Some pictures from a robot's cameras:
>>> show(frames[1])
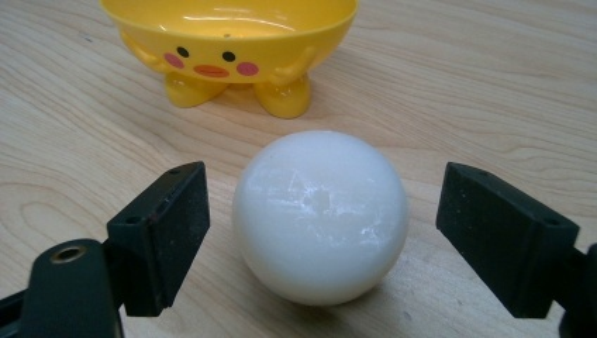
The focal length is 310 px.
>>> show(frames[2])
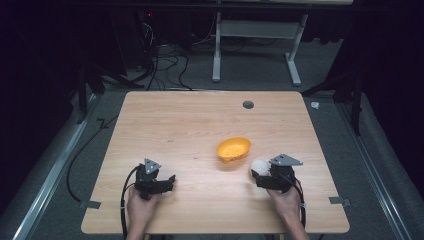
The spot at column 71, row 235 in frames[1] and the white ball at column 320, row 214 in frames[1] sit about 11.8 cm from each other.
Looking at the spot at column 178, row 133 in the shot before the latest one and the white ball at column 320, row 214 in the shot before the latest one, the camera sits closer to the white ball at column 320, row 214 in the shot before the latest one.
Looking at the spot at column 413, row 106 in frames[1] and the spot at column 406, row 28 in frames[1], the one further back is the spot at column 406, row 28 in frames[1].
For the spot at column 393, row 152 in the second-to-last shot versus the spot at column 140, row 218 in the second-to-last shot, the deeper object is the spot at column 393, row 152 in the second-to-last shot.
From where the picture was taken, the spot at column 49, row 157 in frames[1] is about 16.4 cm away.
